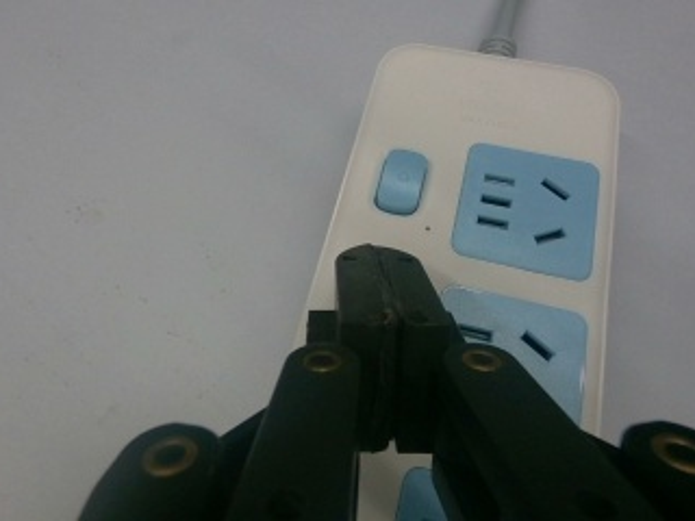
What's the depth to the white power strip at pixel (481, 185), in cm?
About 12.4 cm
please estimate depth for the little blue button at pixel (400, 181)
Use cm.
About 12.4 cm
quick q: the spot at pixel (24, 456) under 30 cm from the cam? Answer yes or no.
Yes
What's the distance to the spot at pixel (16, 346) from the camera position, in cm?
About 14.3 cm
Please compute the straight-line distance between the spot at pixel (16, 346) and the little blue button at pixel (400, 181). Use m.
About 0.128 m
